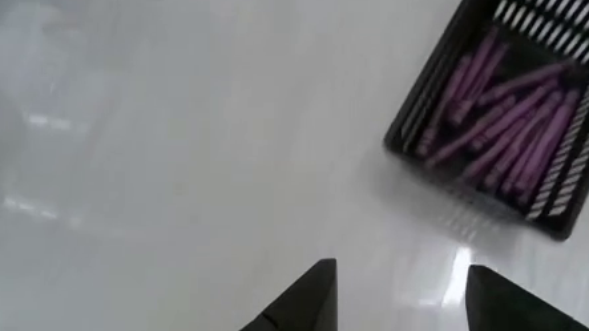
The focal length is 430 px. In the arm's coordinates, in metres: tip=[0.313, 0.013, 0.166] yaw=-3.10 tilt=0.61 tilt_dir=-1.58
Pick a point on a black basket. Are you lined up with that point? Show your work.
Black basket: pixel (552, 13)
Where the gripper would land, going straight down: (368, 306)
Gap right in the picture ≈ 0.119 m
Gap up in the picture ≈ 0.187 m
Picture right, in the arm's axes = (cos(yaw), sin(yaw)) = (cos(-3.10), sin(-3.10)) = (-0.999, -0.042)
Picture up, in the arm's axes = (-sin(yaw), cos(yaw)) = (0.042, -0.999)
Move = gap right × picture right + gap up × picture up = 0.119 × (-0.999, -0.042) + 0.187 × (0.042, -0.999) = (-0.111, -0.192) m
Goal = tip + move = (0.313, 0.013) + (-0.111, -0.192) = (0.202, -0.179) m
Distance to move = √((-0.111)² + (-0.192)²) = 0.222 m
Lined up (within 0.02 m)? 0.222 ≥ 0.02, so no
